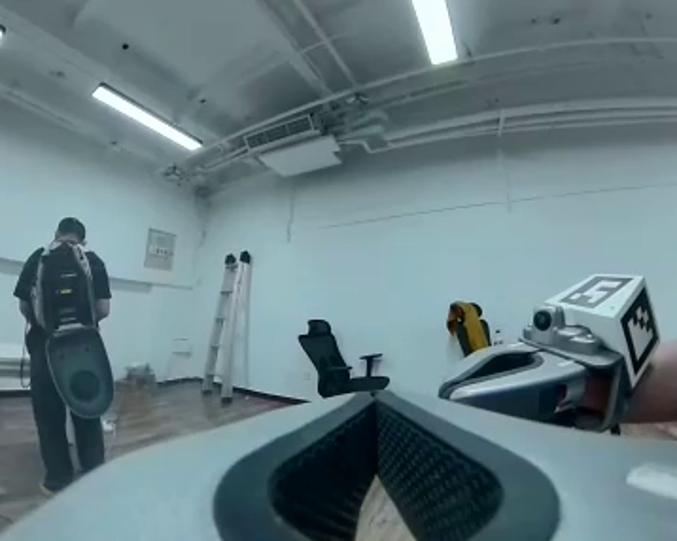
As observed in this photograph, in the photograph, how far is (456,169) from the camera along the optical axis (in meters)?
2.780

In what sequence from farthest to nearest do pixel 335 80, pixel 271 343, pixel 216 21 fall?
pixel 271 343 > pixel 335 80 > pixel 216 21

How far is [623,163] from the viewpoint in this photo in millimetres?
1922

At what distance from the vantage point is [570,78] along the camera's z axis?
200.2 centimetres

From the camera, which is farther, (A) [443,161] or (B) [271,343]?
(B) [271,343]

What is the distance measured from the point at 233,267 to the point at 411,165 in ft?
9.457

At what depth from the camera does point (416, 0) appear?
147.7 centimetres

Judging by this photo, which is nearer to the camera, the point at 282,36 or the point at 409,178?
the point at 282,36

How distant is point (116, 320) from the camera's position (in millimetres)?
3439

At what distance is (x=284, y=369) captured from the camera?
355.3cm

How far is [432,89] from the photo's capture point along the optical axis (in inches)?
98.22

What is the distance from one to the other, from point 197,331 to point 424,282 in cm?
364.9

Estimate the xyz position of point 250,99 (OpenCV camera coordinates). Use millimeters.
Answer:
(-1094, -2046, 3059)

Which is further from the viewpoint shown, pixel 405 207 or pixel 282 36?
pixel 405 207

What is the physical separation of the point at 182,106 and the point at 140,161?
128.6 centimetres

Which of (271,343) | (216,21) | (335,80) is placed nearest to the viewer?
(216,21)

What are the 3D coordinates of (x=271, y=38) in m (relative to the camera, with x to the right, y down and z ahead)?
(-0.667, -2.133, 2.166)

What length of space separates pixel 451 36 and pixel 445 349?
2.797 m

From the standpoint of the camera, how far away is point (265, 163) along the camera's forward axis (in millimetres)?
3398

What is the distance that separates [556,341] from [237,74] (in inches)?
140.81

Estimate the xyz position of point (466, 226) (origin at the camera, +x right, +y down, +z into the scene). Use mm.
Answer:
(1288, -447, 2678)

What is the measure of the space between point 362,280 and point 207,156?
9.809 feet

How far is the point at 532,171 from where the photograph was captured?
239.3 centimetres
